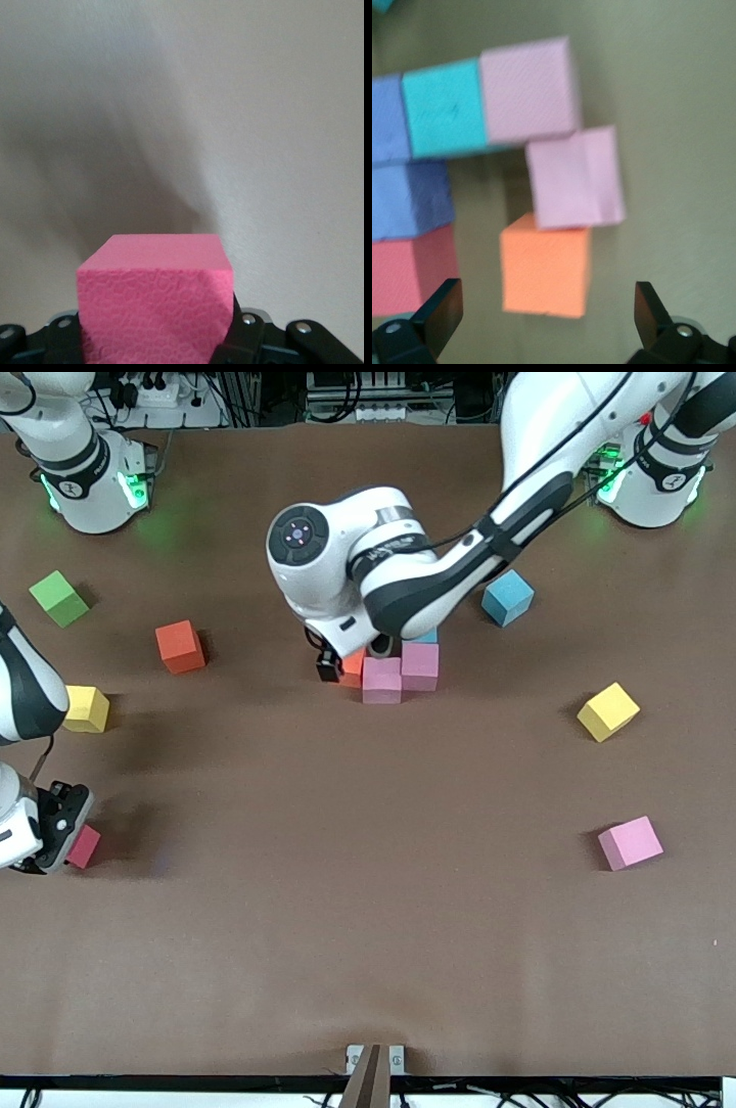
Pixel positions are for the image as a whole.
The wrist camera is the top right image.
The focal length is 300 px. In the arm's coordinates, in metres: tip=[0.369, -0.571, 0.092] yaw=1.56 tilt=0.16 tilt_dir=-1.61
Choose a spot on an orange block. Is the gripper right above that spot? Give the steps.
Orange block: at (546, 261)
Going straight down, the gripper lands at: (559, 274)
Error right in the picture: about -0.009 m
Error up in the picture: about 0.008 m
Picture right, in the arm's axes = (cos(yaw), sin(yaw)) = (cos(1.56), sin(1.56)) = (0.011, 1.000)
Picture up, in the arm's axes = (-sin(yaw), cos(yaw)) = (-1.000, 0.011)
Move = error right * picture right + error up * picture up = -0.009 * (0.011, 1.000) + 0.008 * (-1.000, 0.011) = (-0.008, -0.009) m
Goal = tip + move = (0.369, -0.571) + (-0.008, -0.009) = (0.361, -0.580) m
Distance to move = sqrt((-0.008)^2 + (-0.009)^2) = 0.012 m
Lined up (within 0.02 m)? 0.012 < 0.02, so yes
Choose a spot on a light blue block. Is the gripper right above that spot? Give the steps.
Light blue block: at (444, 106)
Going straight down, the gripper lands at: (559, 274)
Error right in the picture: about -0.081 m
Error up in the picture: about 0.115 m
Picture right, in the arm's axes = (cos(yaw), sin(yaw)) = (cos(1.56), sin(1.56)) = (0.011, 1.000)
Picture up, in the arm's axes = (-sin(yaw), cos(yaw)) = (-1.000, 0.011)
Move = error right * picture right + error up * picture up = -0.081 * (0.011, 1.000) + 0.115 * (-1.000, 0.011) = (-0.116, -0.080) m
Goal = tip + move = (0.369, -0.571) + (-0.116, -0.080) = (0.253, -0.651) m
Distance to move = sqrt((-0.116)^2 + (-0.080)^2) = 0.141 m
Lined up (within 0.02 m)? 0.141 >= 0.02, so no
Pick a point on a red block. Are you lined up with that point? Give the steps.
Red block: at (399, 277)
Going straight down, the gripper lands at: (559, 274)
Error right in the picture: about -0.129 m
Error up in the picture: about -0.011 m
Picture right, in the arm's axes = (cos(yaw), sin(yaw)) = (cos(1.56), sin(1.56)) = (0.011, 1.000)
Picture up, in the arm's axes = (-sin(yaw), cos(yaw)) = (-1.000, 0.011)
Move = error right * picture right + error up * picture up = -0.129 * (0.011, 1.000) + (-0.011) * (-1.000, 0.011) = (0.010, -0.129) m
Goal = tip + move = (0.369, -0.571) + (0.010, -0.129) = (0.379, -0.700) m
Distance to move = sqrt(0.010^2 + (-0.129)^2) = 0.129 m
Lined up (within 0.02 m)? 0.129 >= 0.02, so no
